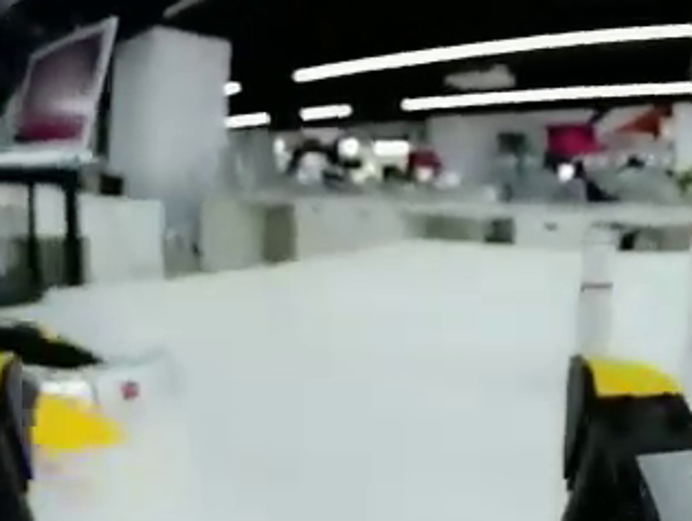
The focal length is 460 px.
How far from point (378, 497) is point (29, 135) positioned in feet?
2.896

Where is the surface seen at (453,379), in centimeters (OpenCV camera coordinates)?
(8.7, 9.8, 36.4)

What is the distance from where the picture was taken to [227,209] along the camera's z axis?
12.506 ft

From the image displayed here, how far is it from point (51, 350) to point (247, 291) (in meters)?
0.384

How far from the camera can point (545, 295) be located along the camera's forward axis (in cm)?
62.0

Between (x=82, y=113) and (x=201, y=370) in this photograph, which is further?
(x=82, y=113)

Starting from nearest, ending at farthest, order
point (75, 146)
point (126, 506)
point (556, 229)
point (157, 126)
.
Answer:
point (126, 506), point (75, 146), point (556, 229), point (157, 126)

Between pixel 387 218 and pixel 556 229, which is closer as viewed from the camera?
pixel 556 229

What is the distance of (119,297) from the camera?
1.779 feet

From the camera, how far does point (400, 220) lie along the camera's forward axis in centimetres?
291.6

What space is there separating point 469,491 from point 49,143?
80.7 centimetres

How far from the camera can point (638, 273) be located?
71.9 cm

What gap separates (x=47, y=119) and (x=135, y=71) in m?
4.335

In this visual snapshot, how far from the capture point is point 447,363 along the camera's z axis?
1.308 feet

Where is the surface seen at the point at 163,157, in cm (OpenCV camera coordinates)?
(-181.2, -98.7, 430.8)

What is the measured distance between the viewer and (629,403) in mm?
81

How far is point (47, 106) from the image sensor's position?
70.9 cm

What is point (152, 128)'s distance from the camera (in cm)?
419.2

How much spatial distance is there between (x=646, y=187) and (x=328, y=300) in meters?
4.285

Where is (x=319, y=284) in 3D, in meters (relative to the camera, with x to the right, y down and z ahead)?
(-0.039, 0.037, 0.702)

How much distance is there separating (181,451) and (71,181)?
74.6 cm

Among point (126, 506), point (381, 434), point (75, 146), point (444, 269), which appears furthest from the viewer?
point (444, 269)

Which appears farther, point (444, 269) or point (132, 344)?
point (444, 269)
